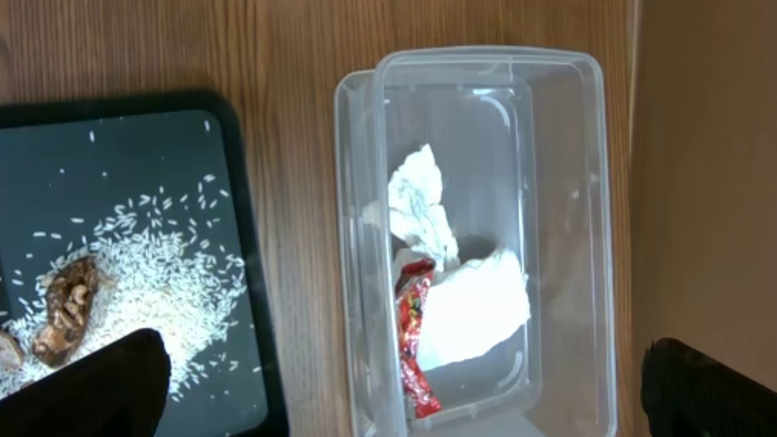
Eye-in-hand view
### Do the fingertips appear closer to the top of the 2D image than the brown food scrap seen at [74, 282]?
No.

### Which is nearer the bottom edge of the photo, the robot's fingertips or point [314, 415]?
Point [314, 415] is nearer the bottom of the photo than the robot's fingertips.

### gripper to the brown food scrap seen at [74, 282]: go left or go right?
That's left.

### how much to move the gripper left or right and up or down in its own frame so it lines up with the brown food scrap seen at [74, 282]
The sideways and vertical offset from the gripper's axis to the brown food scrap seen at [74, 282] is 0.217 m left and 0.127 m down.

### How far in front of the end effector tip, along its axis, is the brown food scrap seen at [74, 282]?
The brown food scrap seen at [74, 282] is 0.187 m ahead.

